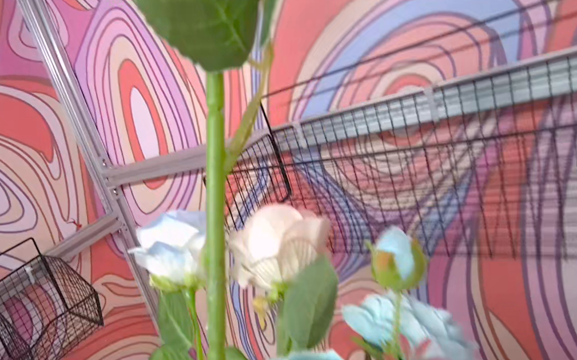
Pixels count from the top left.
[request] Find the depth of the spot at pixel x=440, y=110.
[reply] 42.3 centimetres
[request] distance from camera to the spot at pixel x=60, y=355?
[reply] 64.0 centimetres
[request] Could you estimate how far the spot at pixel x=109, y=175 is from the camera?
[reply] 72.5 centimetres
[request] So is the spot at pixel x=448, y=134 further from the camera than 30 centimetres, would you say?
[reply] Yes
